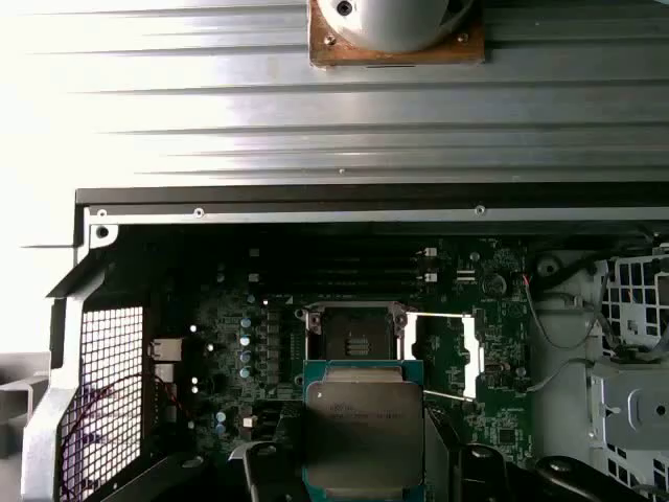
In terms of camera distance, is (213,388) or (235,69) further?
(235,69)

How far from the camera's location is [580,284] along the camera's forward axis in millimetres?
358

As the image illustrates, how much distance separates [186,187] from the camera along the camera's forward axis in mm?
206

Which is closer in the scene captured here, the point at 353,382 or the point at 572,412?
the point at 353,382

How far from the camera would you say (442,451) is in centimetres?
11.8

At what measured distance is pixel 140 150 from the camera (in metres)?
0.38

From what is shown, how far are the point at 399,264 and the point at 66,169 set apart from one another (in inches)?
12.43

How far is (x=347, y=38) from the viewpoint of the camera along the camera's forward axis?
367 mm

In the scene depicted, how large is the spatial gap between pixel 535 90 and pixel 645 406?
0.27 metres

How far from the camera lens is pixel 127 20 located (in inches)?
15.29

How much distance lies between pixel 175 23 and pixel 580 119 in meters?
0.38

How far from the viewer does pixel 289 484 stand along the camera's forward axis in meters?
0.10

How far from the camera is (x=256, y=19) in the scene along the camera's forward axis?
1.257 ft

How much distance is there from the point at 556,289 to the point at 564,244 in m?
0.04

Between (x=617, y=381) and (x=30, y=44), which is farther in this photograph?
(x=30, y=44)

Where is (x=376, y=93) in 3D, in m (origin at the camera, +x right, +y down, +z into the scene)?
(0.038, -0.148, 0.375)

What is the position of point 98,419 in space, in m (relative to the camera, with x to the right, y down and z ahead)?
(-0.149, 0.103, 0.258)

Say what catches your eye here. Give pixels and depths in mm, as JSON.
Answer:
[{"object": "cpu cover", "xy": [446, 315], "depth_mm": 342}, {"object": "green motherboard", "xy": [502, 418], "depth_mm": 336}]
